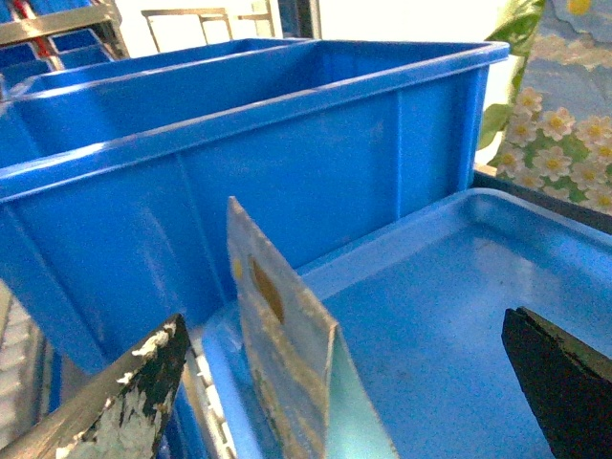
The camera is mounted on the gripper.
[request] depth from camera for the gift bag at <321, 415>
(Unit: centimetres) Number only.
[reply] 14.6
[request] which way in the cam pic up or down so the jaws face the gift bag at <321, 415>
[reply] down
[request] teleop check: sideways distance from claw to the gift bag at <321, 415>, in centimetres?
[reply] left by 0.7
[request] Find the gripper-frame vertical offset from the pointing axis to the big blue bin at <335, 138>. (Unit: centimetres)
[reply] down by 2.4
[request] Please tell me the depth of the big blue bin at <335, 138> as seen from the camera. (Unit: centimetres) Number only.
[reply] 32.8
